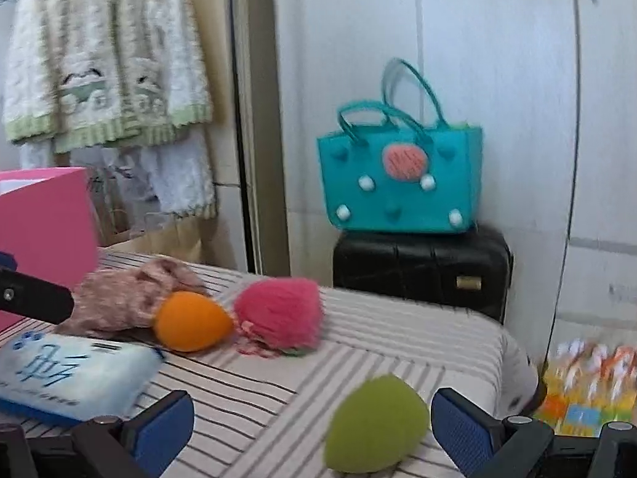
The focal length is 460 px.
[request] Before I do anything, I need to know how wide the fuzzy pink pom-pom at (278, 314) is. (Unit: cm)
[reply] 6.0 centimetres
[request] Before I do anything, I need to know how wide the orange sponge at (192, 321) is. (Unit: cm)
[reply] 4.6 centimetres
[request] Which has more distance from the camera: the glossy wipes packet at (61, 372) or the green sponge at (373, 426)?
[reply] the glossy wipes packet
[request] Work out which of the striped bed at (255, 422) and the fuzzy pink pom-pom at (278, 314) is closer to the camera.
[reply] the striped bed
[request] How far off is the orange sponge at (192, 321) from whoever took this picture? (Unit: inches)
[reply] 11.3 inches
